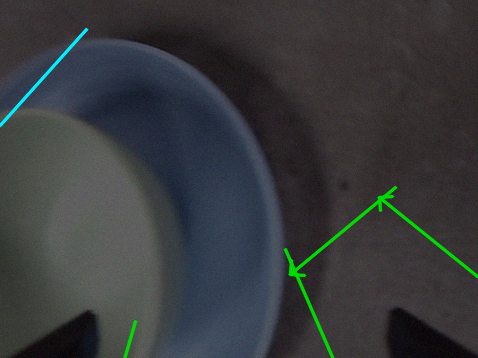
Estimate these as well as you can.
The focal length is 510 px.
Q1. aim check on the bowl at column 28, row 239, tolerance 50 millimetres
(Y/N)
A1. N

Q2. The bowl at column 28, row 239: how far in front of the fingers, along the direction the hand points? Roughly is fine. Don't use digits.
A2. one hundred forty-one millimetres

